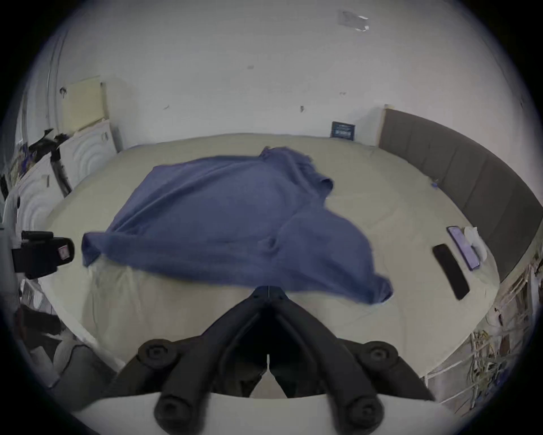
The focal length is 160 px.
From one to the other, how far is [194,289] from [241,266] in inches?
2.98

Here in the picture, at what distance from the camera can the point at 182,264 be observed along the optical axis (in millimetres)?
215

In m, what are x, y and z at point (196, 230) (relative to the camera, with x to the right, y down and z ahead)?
(-0.135, 0.023, 0.269)

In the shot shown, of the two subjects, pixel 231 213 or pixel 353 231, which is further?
pixel 231 213

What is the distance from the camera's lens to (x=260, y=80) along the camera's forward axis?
0.764 meters

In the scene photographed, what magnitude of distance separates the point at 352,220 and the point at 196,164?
0.483 m

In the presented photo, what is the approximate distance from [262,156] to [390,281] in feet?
1.622

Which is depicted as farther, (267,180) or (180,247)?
(267,180)

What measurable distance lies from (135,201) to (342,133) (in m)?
1.204

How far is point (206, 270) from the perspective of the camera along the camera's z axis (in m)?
0.213

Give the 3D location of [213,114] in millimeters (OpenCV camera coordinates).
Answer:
(-391, -694, 898)

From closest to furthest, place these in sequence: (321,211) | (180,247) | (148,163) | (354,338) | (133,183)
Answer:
(354,338) < (180,247) < (321,211) < (133,183) < (148,163)

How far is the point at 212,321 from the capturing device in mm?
162

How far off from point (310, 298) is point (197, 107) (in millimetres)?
1225

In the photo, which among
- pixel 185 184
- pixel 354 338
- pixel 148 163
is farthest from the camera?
pixel 148 163

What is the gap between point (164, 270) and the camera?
207mm

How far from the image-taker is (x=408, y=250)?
9.54 inches

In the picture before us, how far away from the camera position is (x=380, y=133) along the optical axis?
0.854m

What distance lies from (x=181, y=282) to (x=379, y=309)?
286 mm

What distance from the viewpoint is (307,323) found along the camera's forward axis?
64mm

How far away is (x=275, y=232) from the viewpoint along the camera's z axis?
0.869 ft

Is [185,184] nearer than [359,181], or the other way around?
[185,184]

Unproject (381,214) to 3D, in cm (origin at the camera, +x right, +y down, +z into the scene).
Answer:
(25.7, -0.8, 32.2)
